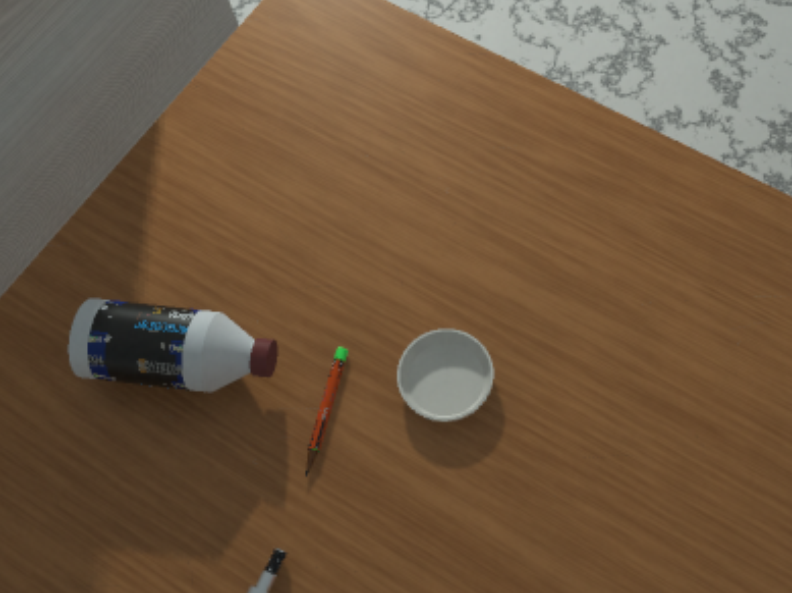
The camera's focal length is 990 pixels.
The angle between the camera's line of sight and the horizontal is 66 degrees.
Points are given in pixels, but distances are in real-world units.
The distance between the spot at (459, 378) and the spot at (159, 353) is 23 centimetres.
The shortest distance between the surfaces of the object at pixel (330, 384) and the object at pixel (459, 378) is 5 centimetres.
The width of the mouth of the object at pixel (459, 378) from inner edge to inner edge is 7 centimetres.
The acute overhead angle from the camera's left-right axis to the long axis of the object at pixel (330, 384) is 76 degrees.
